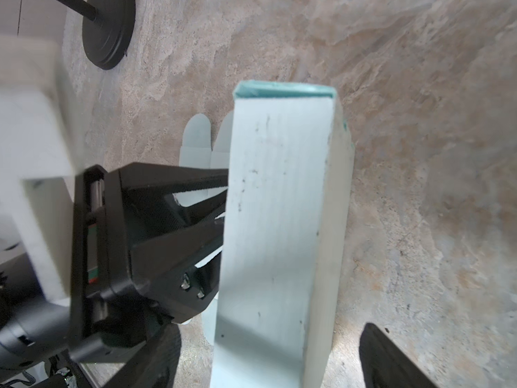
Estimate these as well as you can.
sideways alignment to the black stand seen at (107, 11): Left by 0.208 m.
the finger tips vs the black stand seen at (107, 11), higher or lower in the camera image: Lower.
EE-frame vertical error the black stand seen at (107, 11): Up by 0.164 m.
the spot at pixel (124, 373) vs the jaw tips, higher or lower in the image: Lower.
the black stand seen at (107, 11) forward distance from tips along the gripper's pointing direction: 0.333 m.
